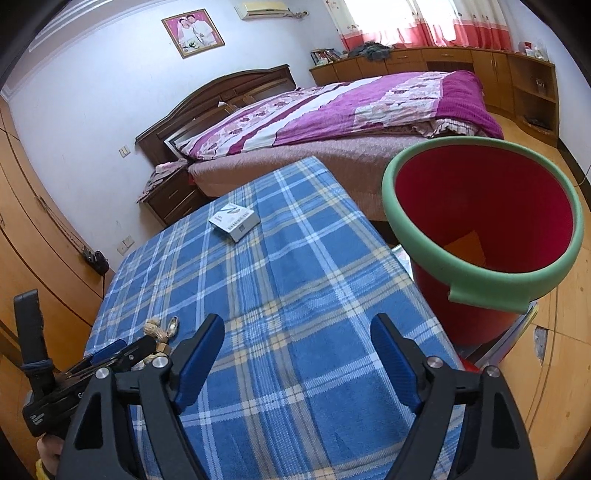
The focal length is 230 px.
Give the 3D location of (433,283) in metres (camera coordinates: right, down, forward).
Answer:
(0.134, 0.026, 0.192)

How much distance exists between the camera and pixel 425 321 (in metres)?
0.14

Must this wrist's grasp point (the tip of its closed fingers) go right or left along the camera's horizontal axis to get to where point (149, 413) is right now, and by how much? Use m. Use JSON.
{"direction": "left", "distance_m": 0.045}

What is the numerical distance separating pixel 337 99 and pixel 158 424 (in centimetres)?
156.6

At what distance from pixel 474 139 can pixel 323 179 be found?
251 mm

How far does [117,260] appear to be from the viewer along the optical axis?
61.70 inches

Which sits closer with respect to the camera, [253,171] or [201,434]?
[201,434]

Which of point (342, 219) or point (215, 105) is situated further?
point (215, 105)

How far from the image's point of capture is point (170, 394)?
0.194 ft

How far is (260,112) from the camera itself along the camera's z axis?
1745 mm

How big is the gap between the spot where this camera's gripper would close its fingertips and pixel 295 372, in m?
0.06

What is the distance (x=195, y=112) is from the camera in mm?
1695

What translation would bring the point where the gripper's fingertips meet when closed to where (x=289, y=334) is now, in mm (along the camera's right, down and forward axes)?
(-7, 28, 51)

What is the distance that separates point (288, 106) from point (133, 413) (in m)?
2.06

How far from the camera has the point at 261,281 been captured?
0.776 feet

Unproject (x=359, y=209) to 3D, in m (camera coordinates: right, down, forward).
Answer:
(0.074, -0.055, 0.256)

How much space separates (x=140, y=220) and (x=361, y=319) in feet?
6.94

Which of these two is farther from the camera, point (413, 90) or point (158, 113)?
point (158, 113)

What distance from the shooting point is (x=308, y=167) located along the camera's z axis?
1.315ft

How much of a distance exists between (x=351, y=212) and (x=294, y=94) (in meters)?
2.34

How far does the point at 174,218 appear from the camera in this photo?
1.60 meters

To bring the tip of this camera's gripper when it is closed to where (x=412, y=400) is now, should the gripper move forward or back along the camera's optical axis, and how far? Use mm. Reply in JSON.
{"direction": "back", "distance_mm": 69}

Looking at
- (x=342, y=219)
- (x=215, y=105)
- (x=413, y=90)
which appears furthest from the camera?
(x=215, y=105)

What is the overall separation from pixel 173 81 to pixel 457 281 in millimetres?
2512

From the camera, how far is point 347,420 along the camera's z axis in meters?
0.12

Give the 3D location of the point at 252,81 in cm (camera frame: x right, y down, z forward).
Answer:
(-50.5, -199.8, 197.7)

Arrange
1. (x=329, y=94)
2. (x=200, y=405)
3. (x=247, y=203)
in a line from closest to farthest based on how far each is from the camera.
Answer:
(x=200, y=405)
(x=247, y=203)
(x=329, y=94)
